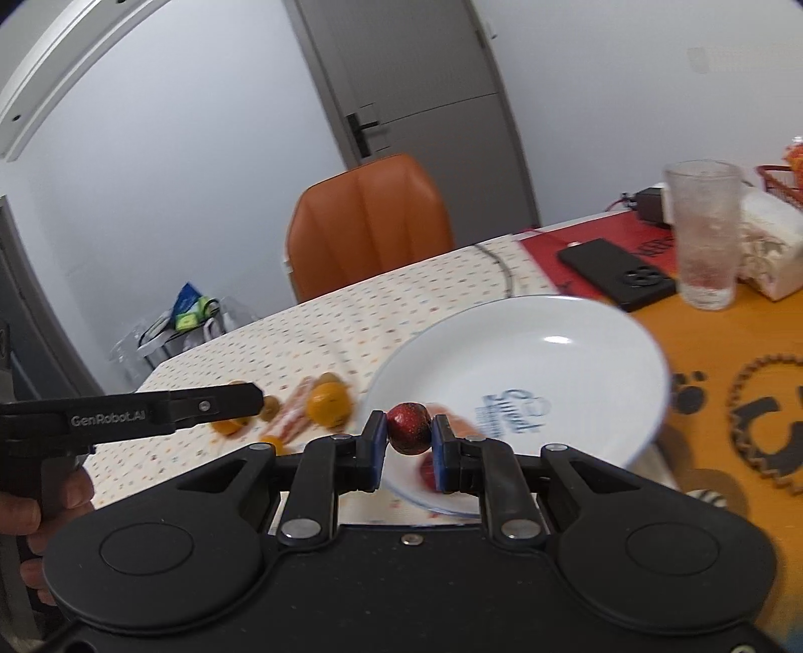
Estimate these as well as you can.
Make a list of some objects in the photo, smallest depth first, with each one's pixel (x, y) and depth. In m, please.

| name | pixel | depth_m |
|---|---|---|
| clear drinking glass | [705, 196] | 0.216 |
| white plate | [531, 372] | 0.279 |
| orange fruit | [329, 404] | 0.297 |
| black smartphone | [633, 284] | 0.326 |
| orange fruit | [225, 428] | 0.341 |
| black power adapter | [648, 202] | 0.424 |
| orange leather chair | [371, 220] | 1.045 |
| gray door | [418, 79] | 1.544 |
| clear plastic bag | [137, 358] | 2.058 |

